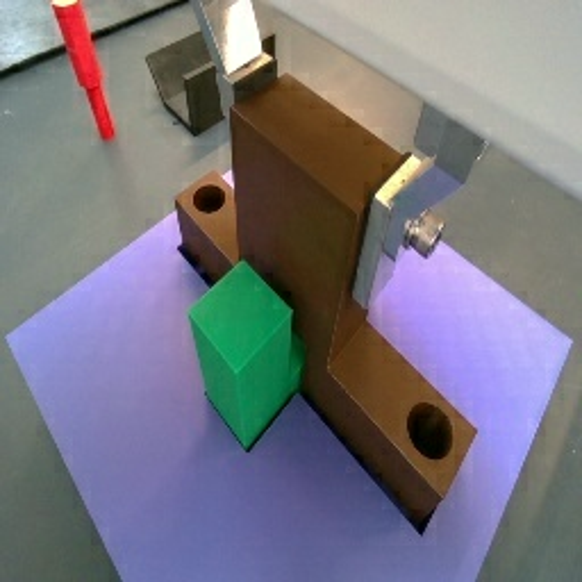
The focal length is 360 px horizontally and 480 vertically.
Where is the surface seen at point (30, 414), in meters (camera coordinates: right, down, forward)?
(-0.167, 0.060, 0.232)

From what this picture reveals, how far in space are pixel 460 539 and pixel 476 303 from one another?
0.107 meters

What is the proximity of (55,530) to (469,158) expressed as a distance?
24.4 cm

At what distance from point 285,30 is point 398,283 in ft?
1.332

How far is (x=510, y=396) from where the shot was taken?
188mm

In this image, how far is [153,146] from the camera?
1.222 feet

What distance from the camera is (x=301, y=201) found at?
131 millimetres

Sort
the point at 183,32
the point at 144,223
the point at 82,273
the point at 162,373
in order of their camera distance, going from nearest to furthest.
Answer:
the point at 162,373
the point at 82,273
the point at 144,223
the point at 183,32

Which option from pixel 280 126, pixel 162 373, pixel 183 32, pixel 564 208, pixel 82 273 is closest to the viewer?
pixel 280 126

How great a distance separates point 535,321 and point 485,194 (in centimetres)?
16.8

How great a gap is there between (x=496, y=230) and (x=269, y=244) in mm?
261

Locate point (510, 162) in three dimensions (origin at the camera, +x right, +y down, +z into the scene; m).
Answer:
(0.239, -0.104, 0.373)

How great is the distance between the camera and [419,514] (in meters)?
0.160

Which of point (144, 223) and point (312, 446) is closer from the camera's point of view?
point (312, 446)

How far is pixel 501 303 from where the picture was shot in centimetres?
21.7

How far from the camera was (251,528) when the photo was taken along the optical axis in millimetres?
154

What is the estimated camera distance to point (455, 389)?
19.0cm

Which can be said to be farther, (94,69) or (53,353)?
(94,69)

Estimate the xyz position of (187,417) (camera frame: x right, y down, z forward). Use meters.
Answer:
(-0.048, 0.046, 0.178)

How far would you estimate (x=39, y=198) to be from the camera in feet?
1.086

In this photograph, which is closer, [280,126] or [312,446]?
[280,126]

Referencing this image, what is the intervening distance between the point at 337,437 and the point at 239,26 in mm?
151

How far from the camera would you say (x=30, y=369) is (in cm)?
18.7
